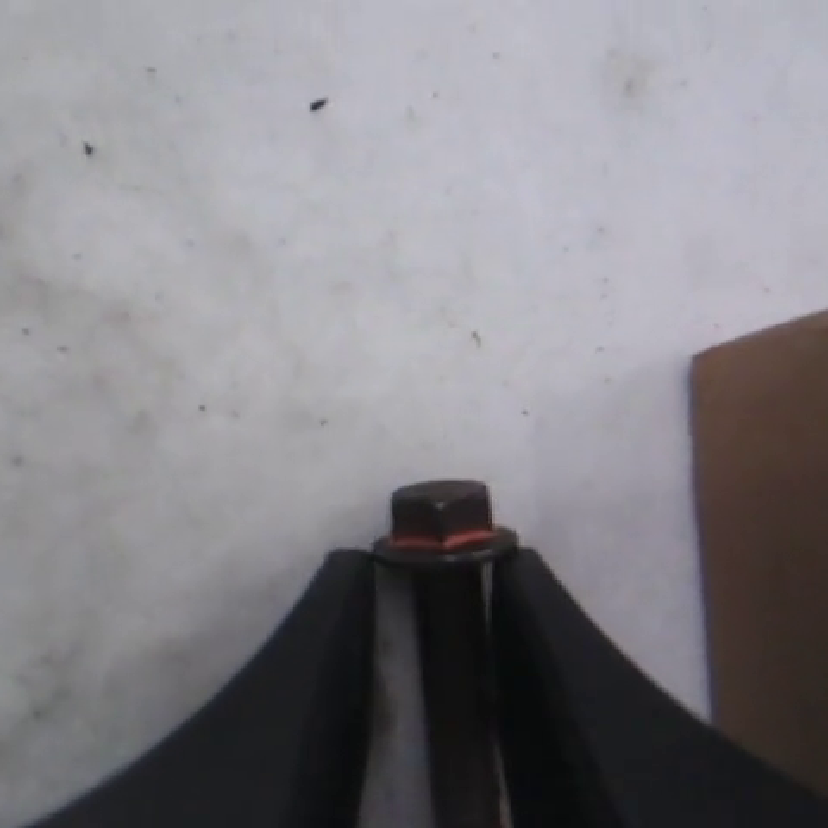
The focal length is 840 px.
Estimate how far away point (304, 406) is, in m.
0.122
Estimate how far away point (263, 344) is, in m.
0.122
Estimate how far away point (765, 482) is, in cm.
12.4
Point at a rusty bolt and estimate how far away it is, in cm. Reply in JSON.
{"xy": [440, 516], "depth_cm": 10.6}
